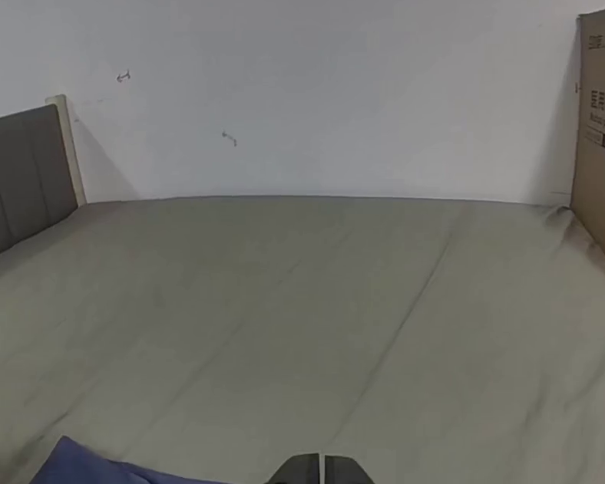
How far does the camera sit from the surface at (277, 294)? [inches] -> 26.1 in.
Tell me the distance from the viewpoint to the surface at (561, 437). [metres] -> 0.349 m.
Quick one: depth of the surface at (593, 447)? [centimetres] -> 32.9 cm.
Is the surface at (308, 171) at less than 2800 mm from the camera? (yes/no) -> Yes.
